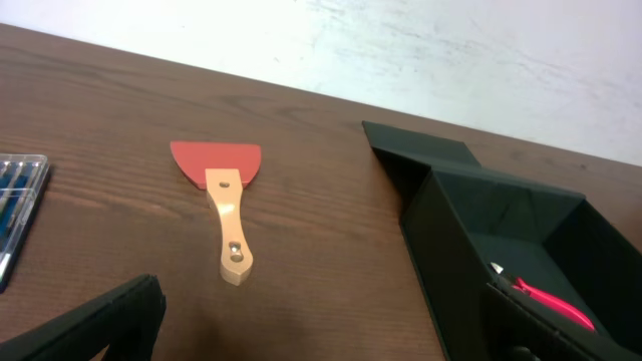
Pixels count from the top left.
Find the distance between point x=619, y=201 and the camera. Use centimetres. 57.2 centimetres
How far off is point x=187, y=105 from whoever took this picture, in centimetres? 44.3 centimetres
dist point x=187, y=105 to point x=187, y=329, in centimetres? 31.6 centimetres
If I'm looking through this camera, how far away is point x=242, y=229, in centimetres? 30.5 centimetres
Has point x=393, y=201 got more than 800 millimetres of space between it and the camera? No
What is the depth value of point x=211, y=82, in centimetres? 51.3 centimetres
